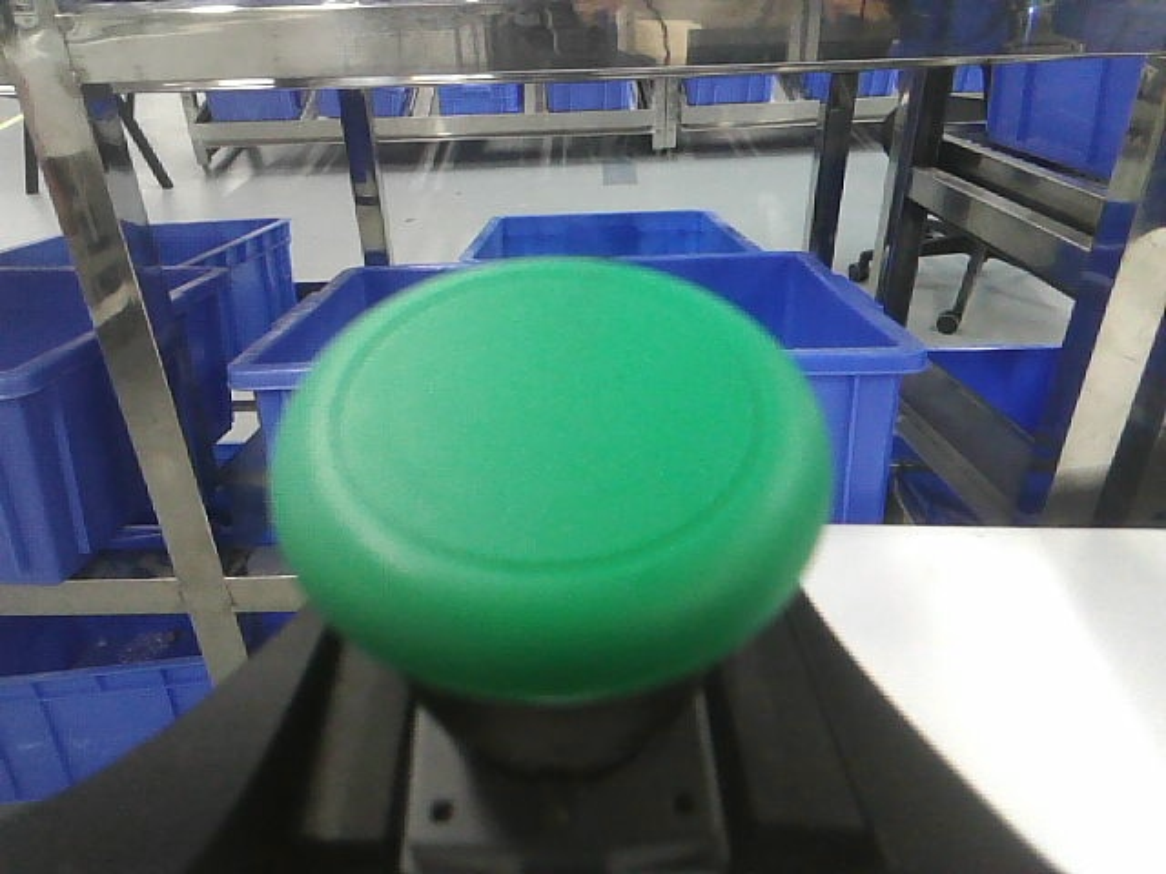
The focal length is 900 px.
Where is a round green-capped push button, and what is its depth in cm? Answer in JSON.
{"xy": [549, 474], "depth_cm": 7.4}
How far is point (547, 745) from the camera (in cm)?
8.4
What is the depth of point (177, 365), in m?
0.634
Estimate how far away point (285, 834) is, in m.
0.080
